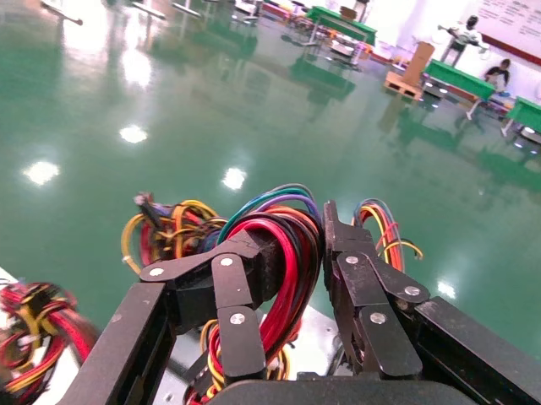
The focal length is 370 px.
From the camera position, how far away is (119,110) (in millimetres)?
2464

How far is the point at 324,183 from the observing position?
8.381ft

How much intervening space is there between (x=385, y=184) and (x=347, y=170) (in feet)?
1.077

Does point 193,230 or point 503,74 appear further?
point 503,74

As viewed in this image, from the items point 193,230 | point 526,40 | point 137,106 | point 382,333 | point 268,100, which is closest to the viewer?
point 382,333

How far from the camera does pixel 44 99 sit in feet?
7.522

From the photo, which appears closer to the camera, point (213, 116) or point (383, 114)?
point (213, 116)

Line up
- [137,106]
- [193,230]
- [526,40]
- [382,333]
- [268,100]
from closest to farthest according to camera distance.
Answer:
[382,333]
[193,230]
[137,106]
[268,100]
[526,40]

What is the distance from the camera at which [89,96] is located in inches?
97.40

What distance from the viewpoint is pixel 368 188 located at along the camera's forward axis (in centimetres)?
271.5

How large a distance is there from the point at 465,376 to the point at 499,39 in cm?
735.2

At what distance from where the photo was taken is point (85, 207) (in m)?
1.710

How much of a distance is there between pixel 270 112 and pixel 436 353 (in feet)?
10.463

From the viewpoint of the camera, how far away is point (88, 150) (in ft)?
6.670

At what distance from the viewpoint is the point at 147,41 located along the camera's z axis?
3601 mm

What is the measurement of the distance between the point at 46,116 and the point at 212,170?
0.979 m

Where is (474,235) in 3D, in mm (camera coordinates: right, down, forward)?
(1532, 251, 2664)

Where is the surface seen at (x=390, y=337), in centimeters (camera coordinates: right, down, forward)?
(2.7, 3.1, 8.2)

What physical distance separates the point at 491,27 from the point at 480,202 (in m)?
4.255

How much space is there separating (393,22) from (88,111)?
17.124ft

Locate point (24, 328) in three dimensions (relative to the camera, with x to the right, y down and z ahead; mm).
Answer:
(-161, 83, 249)

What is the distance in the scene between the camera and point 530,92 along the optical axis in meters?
5.927
